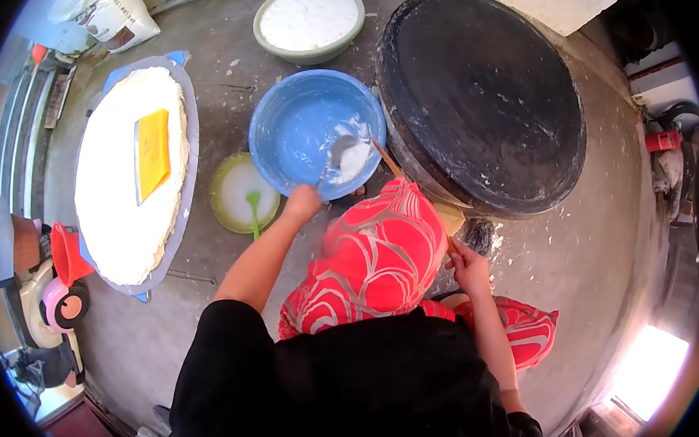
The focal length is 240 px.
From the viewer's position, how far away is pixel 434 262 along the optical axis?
0.28 m

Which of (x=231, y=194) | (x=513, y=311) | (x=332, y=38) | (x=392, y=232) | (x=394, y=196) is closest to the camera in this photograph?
(x=392, y=232)

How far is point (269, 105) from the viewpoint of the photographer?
0.58 meters

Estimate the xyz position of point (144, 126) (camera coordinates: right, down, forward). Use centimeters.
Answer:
(-43.2, -18.7, 34.9)

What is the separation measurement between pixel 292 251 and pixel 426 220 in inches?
20.49

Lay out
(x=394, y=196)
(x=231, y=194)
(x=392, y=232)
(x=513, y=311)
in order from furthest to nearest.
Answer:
(x=231, y=194) > (x=513, y=311) > (x=394, y=196) > (x=392, y=232)

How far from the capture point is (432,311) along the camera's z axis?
0.39 metres

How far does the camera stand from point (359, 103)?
0.62 meters

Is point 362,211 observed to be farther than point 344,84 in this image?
No

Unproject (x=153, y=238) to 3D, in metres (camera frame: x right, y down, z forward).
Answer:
(-0.373, 0.044, 0.356)

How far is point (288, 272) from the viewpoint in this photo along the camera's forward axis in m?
0.72

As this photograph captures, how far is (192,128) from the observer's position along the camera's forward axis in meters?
0.36

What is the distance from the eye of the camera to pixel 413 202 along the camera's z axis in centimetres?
29.2

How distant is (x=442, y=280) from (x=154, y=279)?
0.79 m

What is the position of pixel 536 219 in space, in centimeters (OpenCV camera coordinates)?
(71.9, 1.3, 73.6)

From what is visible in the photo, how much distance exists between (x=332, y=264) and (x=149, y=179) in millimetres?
381

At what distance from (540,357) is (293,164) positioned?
0.80 meters

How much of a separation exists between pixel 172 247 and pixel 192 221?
0.41m

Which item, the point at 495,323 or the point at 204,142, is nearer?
the point at 495,323

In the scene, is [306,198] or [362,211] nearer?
[362,211]

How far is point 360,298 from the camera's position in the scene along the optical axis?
0.31 meters

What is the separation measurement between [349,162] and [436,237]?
1.481 ft

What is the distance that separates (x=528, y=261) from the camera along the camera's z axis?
75.0 centimetres
